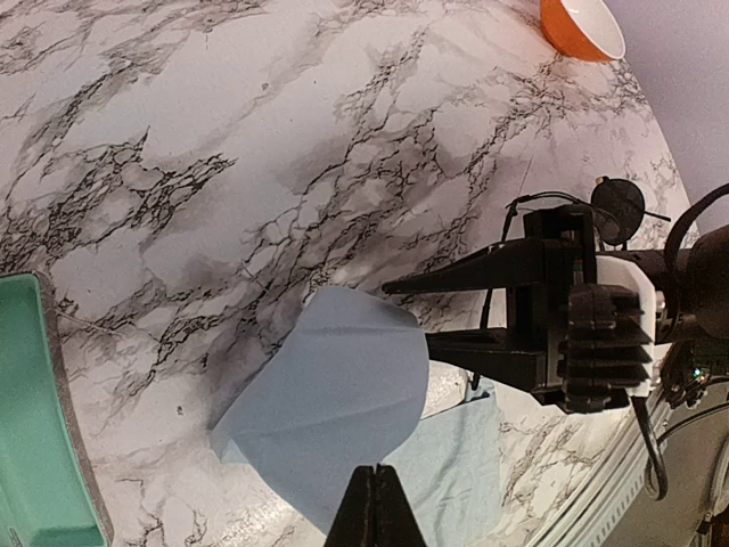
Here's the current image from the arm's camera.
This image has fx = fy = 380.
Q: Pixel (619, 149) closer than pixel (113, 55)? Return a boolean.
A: false
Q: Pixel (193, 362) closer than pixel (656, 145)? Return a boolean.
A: true
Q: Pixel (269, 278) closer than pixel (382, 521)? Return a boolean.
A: false
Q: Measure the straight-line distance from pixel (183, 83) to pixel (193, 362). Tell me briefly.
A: ~16.7 cm
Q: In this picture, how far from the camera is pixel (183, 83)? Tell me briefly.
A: Estimated at 19.7 cm.
